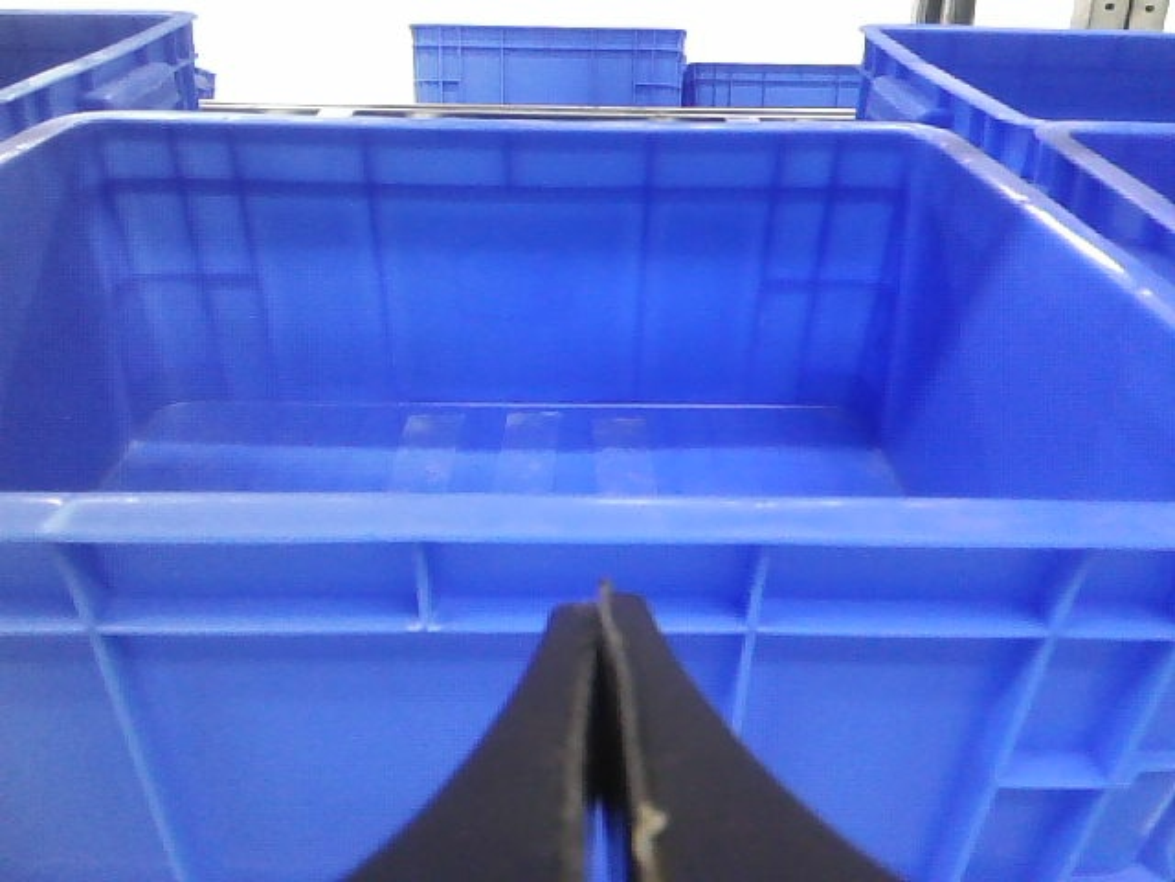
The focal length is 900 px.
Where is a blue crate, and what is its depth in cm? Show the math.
Pixel: (467, 65)
Edge pixels: (415, 63), (681, 69)
Apparent span = √((681 - 415)² + (69 - 63)²) = 266 px
True span ≈ 34.1 cm
Distance from the camera = focal length × true span / apparent span = 900 × 34.1 / 266 = 115.4 cm
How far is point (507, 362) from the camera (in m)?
0.479
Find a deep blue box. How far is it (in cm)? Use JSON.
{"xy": [153, 59], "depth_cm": 59.1}
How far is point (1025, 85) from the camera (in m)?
0.667
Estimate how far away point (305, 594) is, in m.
0.177
